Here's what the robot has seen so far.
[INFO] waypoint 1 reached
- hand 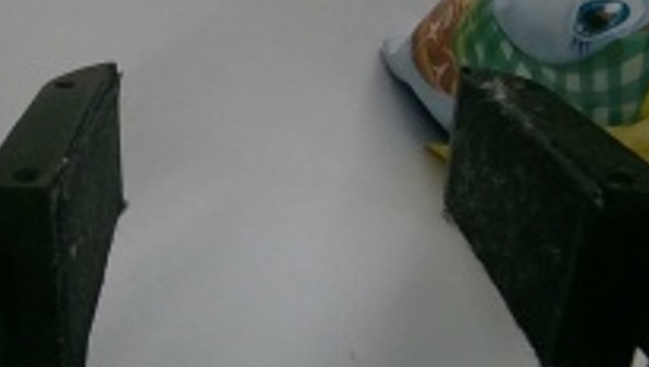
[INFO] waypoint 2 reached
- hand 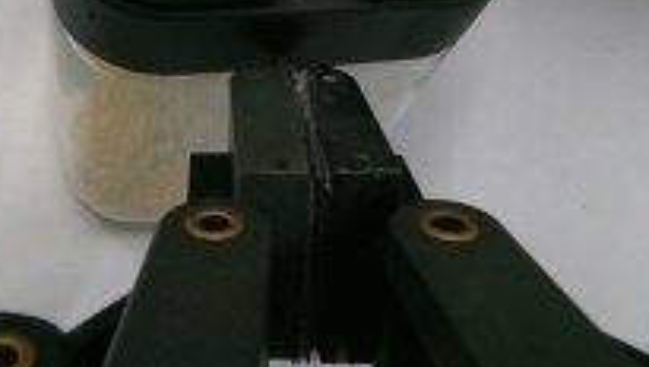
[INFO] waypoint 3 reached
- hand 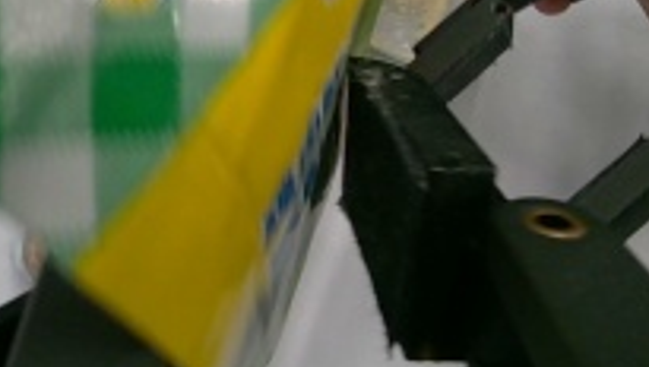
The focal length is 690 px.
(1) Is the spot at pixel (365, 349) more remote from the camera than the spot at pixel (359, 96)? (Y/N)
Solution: Y
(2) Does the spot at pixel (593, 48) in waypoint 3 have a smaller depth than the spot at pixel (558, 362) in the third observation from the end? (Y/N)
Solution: N
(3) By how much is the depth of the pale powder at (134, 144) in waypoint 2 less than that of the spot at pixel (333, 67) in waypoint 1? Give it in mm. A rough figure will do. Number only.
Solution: 87
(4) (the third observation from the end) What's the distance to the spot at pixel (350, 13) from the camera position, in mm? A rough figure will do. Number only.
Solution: 216
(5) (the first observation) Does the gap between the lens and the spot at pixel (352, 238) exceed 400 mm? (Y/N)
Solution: N
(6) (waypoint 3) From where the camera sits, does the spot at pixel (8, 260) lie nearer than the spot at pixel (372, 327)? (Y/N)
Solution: Y
